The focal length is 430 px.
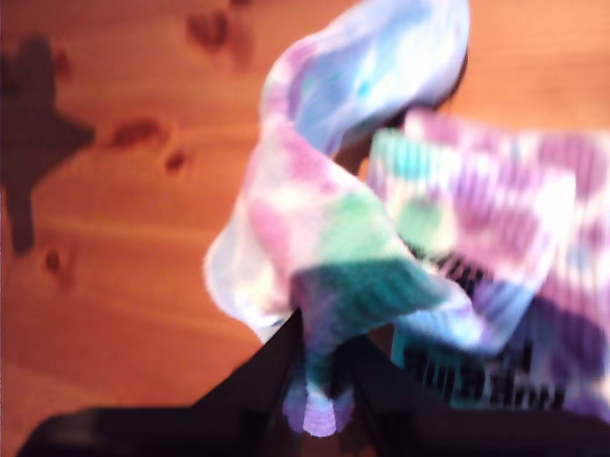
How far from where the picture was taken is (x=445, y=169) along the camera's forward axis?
170 mm

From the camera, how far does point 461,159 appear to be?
16.8 centimetres

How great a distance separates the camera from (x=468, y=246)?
0.521ft

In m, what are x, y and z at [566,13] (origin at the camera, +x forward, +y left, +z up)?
(0.189, -0.112, 0.094)

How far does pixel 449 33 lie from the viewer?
0.605 ft

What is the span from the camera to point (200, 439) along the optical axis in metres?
0.05

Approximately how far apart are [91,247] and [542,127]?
25.0 cm

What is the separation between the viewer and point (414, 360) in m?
0.16

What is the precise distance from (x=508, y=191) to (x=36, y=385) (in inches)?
10.71

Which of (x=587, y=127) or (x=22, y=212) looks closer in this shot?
(x=587, y=127)

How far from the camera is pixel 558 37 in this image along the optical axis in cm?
18.8

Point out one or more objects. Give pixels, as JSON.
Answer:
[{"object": "socks", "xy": [381, 219]}]

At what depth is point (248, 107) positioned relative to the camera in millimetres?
245

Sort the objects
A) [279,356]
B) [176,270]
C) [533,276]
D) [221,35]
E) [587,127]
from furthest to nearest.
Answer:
[221,35]
[176,270]
[587,127]
[533,276]
[279,356]

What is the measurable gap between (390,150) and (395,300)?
3.44 inches

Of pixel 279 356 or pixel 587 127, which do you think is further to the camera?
pixel 587 127

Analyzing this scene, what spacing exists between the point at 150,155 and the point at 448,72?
0.577 ft

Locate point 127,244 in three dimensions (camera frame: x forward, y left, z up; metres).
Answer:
(0.254, 0.107, -0.009)
